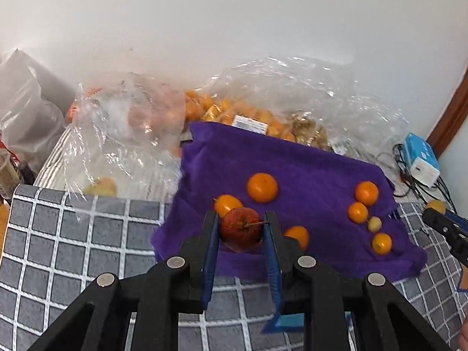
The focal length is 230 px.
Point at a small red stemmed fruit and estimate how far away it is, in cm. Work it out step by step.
Location: (240, 229)
Endpoints: (240, 207), (240, 252)
Size in pixels = 252 - 207 = 45 px
Physical size ~ 2.2 cm
Depth = focal length * physical size / size in pixels = 230 * 2.2 / 45 = 11.2 cm
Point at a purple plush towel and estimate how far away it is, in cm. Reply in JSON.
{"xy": [318, 182], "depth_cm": 36.5}
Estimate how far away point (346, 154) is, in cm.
40.5
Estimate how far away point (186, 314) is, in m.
0.188
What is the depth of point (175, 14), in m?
0.344
